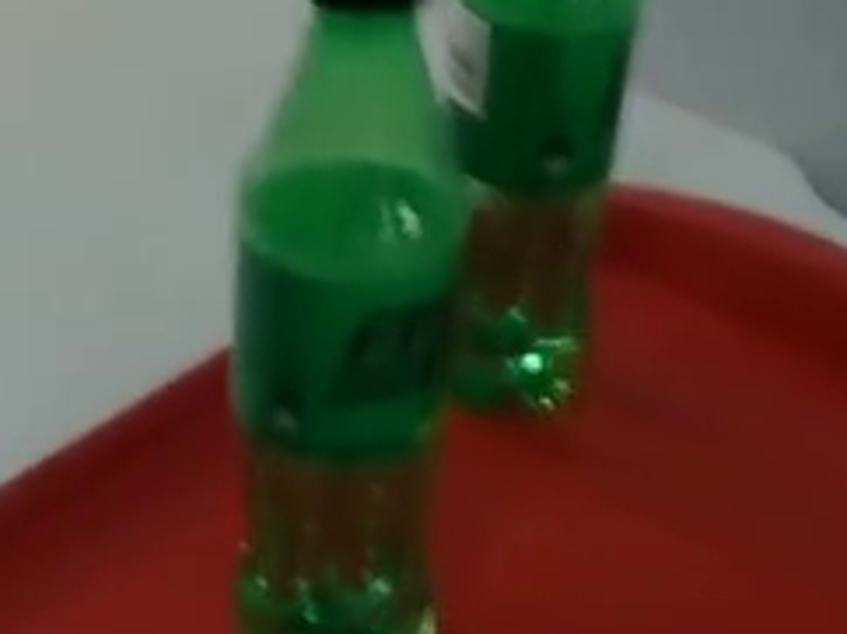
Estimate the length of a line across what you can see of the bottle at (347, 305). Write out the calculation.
True size ≈ 5.5 cm
Edges: (238, 301), (452, 310)
Apparent size = √((452 - 238)² + (310 - 301)²) = 214 px
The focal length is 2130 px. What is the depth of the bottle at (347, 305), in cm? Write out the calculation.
Distance from the camera = focal length · true size / apparent size = 2130 · 5.5 / 214 = 54.7 cm
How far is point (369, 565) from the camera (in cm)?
60.6
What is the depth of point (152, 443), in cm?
71.8
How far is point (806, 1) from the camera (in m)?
0.89
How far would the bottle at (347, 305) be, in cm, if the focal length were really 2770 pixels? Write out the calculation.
Distance from the camera = focal length · true size / apparent size = 2770 · 5.5 / 214 = 71.2 cm
